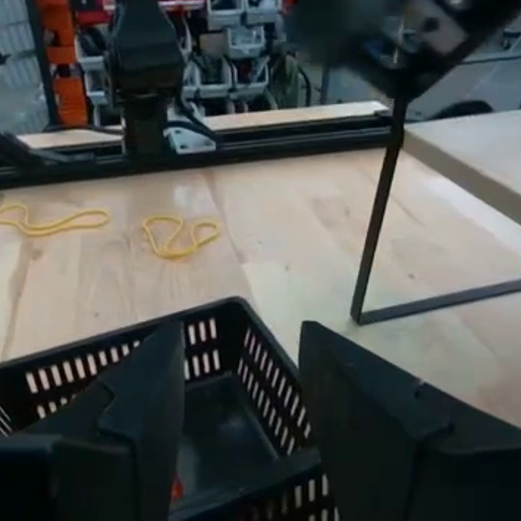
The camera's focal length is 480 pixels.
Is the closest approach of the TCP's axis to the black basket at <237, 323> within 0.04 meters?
No.
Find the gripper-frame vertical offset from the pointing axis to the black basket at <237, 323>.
0.08 meters down.
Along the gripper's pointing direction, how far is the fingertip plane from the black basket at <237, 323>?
0.17 meters.
